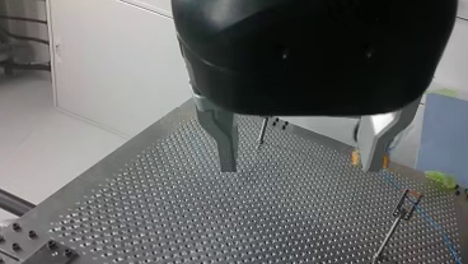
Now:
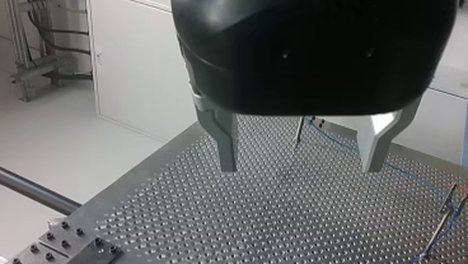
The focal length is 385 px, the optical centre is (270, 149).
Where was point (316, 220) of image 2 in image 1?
[275, 221]
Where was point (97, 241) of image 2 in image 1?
[50, 244]
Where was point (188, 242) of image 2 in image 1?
[146, 245]
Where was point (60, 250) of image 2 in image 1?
[10, 253]
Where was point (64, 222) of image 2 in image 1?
[15, 224]
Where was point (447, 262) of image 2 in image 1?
[398, 263]
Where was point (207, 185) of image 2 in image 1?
[168, 186]
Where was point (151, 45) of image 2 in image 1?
[114, 37]
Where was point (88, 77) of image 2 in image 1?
[45, 67]
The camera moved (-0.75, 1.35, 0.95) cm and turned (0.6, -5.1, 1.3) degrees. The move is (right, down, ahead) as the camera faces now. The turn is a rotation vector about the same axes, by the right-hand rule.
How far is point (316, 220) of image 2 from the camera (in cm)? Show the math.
In image 1: (275, 221)
Lens distortion: small
Without the rotation = (275, 221) rotated by (-0.6, 5.1, -1.3) degrees = (311, 225)
Shift in x = 311 - 316 = -5 px, too small to triangulate
Depth by eye: about 75.9 cm
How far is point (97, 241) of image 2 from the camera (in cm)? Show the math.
In image 1: (50, 244)
Lens distortion: small
Without the rotation = (50, 244) rotated by (-0.6, 5.1, -1.3) degrees = (95, 248)
Shift in y = 248 - 241 = 7 px, too small to triangulate
Depth by eye: about 62.1 cm
